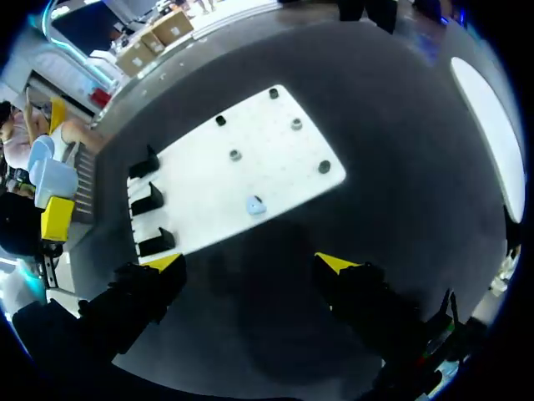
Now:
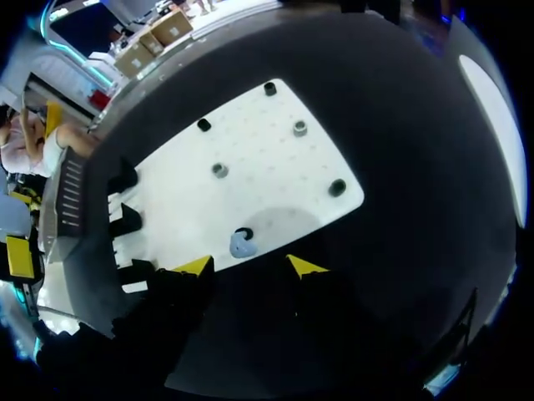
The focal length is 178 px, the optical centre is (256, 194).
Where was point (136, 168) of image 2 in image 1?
[158, 155]
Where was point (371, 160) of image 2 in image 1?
[352, 148]
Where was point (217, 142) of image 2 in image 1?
[232, 134]
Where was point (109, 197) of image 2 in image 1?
[129, 182]
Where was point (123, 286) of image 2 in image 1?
[140, 259]
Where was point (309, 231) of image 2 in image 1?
[303, 199]
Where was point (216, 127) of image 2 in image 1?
[230, 122]
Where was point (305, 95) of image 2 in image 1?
[301, 98]
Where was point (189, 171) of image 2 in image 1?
[209, 157]
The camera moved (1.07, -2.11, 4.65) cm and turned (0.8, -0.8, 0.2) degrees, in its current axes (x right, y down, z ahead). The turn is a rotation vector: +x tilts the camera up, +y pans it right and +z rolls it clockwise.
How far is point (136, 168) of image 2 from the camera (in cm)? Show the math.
Same point in image 1: (158, 155)
Lens distortion: too large to triangulate
Estimated depth ≈ 19.9 cm
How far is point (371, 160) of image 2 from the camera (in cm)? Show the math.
Same point in image 1: (352, 148)
Lens distortion: too large to triangulate
Estimated depth ≈ 12.8 cm
